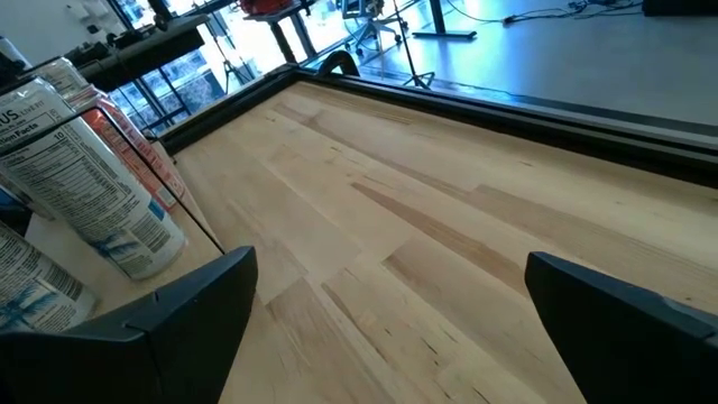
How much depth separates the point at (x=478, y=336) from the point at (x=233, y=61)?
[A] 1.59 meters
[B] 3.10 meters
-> B
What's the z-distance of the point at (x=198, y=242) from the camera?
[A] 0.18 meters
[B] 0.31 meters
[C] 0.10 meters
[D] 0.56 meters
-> B
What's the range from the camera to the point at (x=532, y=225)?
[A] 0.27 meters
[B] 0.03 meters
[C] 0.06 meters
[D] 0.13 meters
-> A
